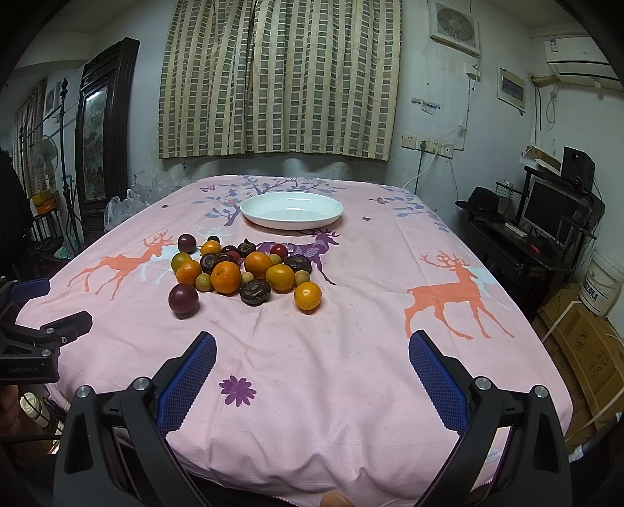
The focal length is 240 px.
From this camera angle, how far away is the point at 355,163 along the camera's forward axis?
4.211 ft

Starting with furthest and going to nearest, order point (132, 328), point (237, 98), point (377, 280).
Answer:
1. point (237, 98)
2. point (377, 280)
3. point (132, 328)

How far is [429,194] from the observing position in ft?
4.29

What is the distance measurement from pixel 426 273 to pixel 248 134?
1.16m

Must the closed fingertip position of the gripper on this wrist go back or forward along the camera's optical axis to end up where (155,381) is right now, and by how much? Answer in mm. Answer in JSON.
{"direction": "back", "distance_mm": 65}

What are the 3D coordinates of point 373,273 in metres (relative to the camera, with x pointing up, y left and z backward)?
(-0.014, -0.098, -0.388)

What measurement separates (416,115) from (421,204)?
0.80m

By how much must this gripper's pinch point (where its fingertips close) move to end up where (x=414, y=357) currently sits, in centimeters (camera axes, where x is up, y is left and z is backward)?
(-0.7, -4.7, 2.7)

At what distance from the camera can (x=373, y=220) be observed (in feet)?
1.98

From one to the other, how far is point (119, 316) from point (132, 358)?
9.7 centimetres

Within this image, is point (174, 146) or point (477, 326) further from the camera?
point (174, 146)

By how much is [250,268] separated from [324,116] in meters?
1.10

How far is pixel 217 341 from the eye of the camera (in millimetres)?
245

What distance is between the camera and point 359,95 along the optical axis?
3.176 ft

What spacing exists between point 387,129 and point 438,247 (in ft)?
2.94

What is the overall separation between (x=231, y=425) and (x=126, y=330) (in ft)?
0.65

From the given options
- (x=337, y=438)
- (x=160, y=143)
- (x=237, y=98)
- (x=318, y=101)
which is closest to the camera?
(x=337, y=438)

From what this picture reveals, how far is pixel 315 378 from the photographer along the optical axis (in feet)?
0.70

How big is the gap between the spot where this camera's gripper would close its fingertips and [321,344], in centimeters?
13.7

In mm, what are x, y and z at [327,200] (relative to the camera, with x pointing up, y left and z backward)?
(181, -39, -649)

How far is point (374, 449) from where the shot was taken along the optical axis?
0.479ft

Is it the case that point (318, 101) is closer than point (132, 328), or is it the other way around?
point (132, 328)

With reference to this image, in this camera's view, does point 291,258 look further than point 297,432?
Yes

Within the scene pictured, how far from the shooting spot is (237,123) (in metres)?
1.04

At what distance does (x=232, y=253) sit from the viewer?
38.0 centimetres

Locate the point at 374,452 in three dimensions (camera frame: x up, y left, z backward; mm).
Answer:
(-148, -49, -143)

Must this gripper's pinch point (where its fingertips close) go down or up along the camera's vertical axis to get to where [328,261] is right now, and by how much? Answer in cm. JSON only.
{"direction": "up", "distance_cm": 4.3}
